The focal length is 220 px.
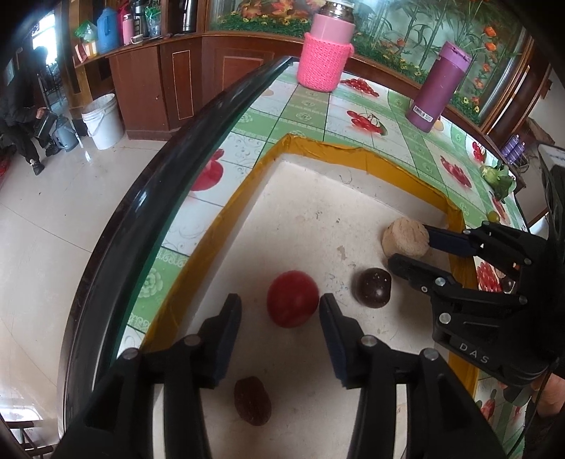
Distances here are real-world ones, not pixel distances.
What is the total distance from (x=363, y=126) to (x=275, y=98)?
13.3 cm

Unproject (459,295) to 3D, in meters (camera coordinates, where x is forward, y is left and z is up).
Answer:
(0.088, -0.102, -0.030)

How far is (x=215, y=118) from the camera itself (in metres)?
0.205

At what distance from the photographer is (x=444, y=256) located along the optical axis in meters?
0.165

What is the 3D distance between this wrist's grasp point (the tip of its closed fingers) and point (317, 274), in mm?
34

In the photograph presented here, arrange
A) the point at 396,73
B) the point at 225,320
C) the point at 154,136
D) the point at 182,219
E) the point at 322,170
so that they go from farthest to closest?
1. the point at 154,136
2. the point at 396,73
3. the point at 322,170
4. the point at 182,219
5. the point at 225,320

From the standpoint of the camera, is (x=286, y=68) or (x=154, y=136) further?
(x=154, y=136)

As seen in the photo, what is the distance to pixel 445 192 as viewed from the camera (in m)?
0.233

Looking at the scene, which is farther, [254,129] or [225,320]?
[254,129]

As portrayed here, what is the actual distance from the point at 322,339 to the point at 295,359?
21mm

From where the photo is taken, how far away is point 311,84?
293 millimetres

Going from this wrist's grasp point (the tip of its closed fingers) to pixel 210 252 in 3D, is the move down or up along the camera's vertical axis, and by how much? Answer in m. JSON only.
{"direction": "up", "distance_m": 0.029}

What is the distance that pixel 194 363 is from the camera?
2.59 inches

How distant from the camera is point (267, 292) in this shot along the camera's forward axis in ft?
0.440

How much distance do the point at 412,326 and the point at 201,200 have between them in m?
0.193

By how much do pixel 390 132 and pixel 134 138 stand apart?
1652 mm

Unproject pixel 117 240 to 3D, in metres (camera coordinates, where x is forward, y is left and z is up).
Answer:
(0.125, 0.118, 0.002)

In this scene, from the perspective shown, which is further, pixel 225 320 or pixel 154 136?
pixel 154 136

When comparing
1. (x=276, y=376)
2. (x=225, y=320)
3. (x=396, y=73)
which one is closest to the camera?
(x=225, y=320)

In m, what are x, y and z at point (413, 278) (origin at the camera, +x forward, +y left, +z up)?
(0.125, -0.090, -0.024)

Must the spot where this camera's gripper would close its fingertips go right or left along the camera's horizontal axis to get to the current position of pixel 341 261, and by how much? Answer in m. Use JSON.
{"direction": "right", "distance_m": 0.046}

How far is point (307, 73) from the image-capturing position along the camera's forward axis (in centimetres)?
27.9

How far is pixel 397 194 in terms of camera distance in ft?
0.572

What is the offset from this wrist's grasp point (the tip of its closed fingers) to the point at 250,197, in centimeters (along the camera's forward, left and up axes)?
(1.7, 2.0, 6.6)

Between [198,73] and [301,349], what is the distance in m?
1.406

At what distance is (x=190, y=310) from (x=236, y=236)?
0.195 ft

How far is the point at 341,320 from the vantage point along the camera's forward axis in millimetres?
90
